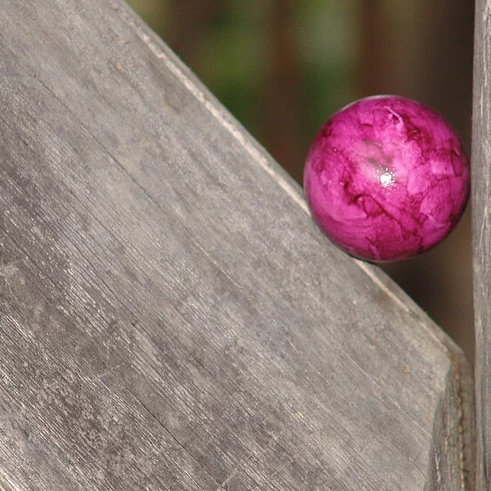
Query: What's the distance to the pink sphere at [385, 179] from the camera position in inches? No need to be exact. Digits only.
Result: 13
